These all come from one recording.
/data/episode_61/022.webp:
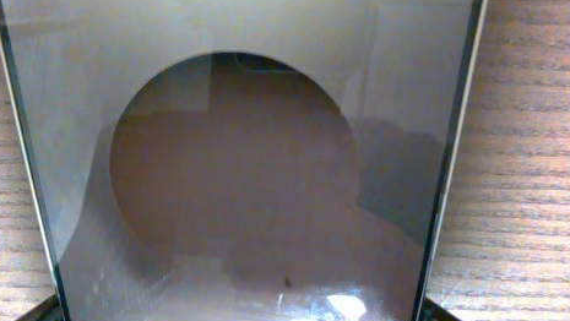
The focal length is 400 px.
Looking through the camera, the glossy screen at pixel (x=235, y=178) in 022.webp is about 0.077m away.
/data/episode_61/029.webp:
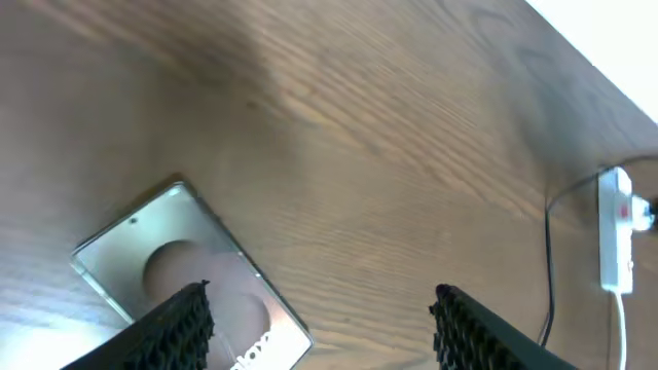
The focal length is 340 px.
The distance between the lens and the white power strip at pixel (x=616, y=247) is 0.537m.
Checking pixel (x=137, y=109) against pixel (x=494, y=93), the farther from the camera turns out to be pixel (x=494, y=93).
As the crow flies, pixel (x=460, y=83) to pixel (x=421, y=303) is 0.270m.
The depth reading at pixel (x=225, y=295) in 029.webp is 0.242m.
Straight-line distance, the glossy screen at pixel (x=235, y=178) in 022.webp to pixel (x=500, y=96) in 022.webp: 0.053m.
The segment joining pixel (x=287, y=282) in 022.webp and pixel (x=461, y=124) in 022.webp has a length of 0.047m.
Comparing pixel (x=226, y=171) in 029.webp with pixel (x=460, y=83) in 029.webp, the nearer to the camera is pixel (x=226, y=171) in 029.webp.
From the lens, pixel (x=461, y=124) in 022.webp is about 0.080m away.
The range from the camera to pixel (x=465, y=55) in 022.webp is 0.074m.
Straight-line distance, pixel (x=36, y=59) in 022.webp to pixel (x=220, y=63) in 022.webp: 0.032m.
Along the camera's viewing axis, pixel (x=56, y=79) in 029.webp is 0.210m out.
